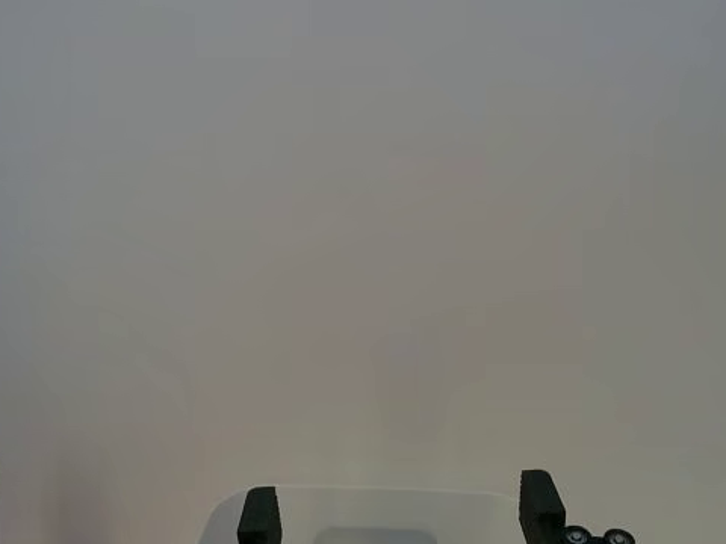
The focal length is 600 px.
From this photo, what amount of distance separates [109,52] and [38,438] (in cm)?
25.8

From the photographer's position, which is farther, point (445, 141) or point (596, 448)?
point (596, 448)

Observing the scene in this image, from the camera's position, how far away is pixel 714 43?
0.301 meters

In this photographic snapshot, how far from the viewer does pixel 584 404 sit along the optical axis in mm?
366

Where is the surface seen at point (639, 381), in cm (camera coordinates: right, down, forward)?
(17.1, 6.8, 35.8)

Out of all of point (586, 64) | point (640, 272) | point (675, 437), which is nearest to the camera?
point (586, 64)

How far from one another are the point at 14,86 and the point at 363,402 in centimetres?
27.0

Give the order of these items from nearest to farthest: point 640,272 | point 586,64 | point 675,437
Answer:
point 586,64 < point 640,272 < point 675,437

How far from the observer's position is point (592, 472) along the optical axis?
379 millimetres

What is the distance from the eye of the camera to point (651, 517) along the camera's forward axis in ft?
1.267

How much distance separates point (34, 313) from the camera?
0.378m

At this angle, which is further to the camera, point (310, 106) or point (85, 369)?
point (85, 369)

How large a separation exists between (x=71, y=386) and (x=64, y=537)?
128 millimetres

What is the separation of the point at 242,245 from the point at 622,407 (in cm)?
25.4

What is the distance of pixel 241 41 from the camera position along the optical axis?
1.057ft

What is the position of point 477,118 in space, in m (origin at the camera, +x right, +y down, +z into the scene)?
(0.062, -0.082, 0.322)

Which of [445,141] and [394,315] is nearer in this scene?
[445,141]

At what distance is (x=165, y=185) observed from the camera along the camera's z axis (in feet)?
1.141

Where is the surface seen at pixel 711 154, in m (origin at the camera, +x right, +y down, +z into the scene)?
(0.188, -0.063, 0.316)

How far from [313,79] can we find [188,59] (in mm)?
68

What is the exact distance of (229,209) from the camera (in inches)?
13.73

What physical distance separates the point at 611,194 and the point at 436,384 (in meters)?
0.153

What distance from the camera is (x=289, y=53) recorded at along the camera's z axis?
322mm
